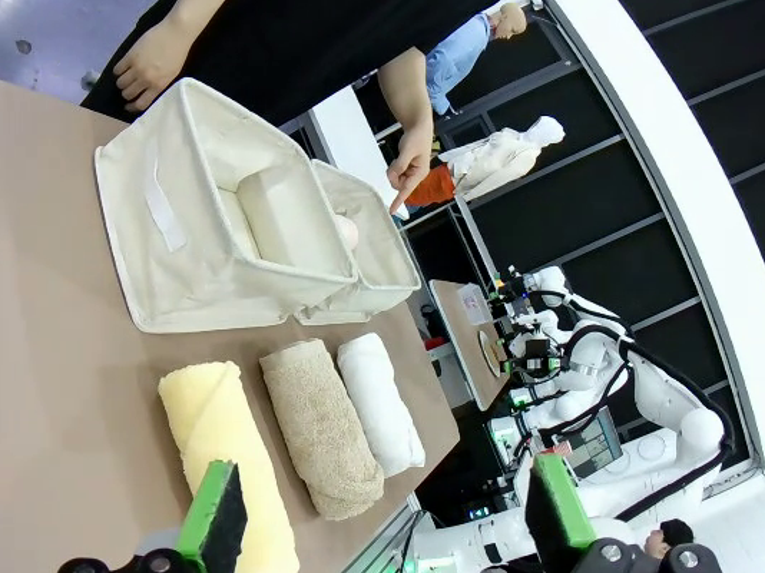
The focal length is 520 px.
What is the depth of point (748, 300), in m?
3.289
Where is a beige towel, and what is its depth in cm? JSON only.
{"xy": [334, 461], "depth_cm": 55.9}
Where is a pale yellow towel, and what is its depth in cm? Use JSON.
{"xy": [211, 419], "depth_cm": 41.8}
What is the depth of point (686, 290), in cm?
374.5
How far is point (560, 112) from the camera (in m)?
3.901
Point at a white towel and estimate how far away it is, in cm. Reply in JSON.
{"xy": [363, 360], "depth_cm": 77.9}
